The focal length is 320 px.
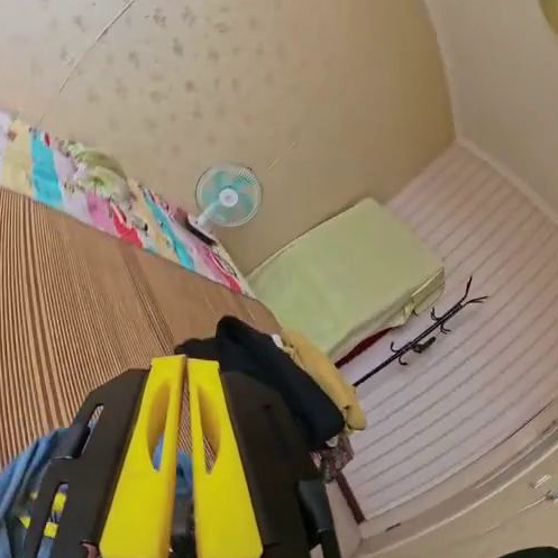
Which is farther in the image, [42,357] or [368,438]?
[368,438]

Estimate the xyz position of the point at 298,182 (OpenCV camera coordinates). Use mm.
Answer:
(148, -657, 2208)

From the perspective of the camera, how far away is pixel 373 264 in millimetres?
2378

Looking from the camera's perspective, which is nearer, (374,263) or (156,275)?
(156,275)

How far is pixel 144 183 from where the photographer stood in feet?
5.176

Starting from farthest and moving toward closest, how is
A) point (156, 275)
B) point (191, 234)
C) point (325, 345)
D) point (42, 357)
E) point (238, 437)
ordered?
point (325, 345) → point (191, 234) → point (156, 275) → point (42, 357) → point (238, 437)

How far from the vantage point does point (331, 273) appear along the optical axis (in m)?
2.397

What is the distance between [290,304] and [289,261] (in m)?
0.359

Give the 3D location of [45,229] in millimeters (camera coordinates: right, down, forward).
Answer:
(-518, -147, 610)

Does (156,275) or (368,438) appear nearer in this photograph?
(156,275)

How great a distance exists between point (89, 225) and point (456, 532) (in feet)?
6.485

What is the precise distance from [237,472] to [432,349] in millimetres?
2598

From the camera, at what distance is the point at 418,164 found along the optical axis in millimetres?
2778

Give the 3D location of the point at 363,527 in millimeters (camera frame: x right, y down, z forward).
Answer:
(807, 1861, 2022)

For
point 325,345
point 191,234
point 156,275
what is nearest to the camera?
point 156,275

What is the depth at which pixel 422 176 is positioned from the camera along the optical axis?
2.829 metres

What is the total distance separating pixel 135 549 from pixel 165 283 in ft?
3.047

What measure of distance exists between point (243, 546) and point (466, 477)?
2695mm

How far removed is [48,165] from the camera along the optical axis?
897mm

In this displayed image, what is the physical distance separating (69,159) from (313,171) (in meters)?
1.551

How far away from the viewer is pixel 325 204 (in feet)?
8.170

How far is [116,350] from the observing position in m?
0.513

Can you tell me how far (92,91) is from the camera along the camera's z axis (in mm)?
1158
